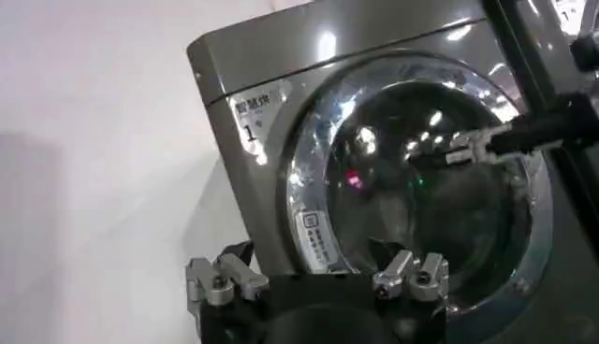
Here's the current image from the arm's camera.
Input: How far into the scene is the door at (412, 215), counting from the camera? Write "missing" for anything that's not in the picture.
Output: About 63.9 centimetres
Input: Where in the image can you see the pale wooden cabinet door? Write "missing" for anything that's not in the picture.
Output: missing
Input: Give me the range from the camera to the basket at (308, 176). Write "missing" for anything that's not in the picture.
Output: missing
